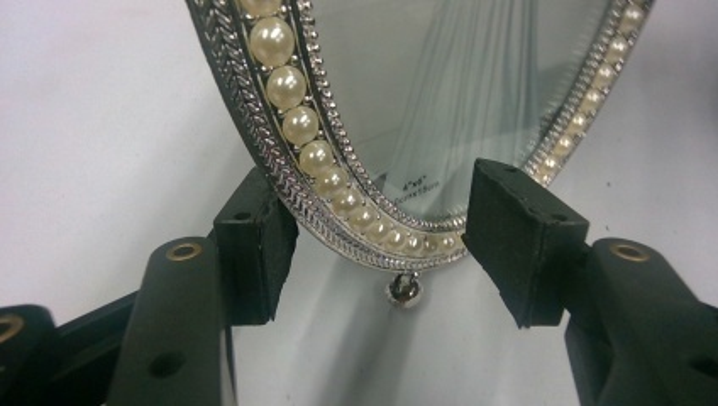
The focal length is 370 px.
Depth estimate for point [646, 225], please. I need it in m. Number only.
0.154
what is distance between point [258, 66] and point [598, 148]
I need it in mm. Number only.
172
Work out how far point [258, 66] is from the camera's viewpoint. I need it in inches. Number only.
2.6
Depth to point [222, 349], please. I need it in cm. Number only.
5.2
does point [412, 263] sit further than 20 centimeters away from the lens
No.
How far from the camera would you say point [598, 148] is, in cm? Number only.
17.5
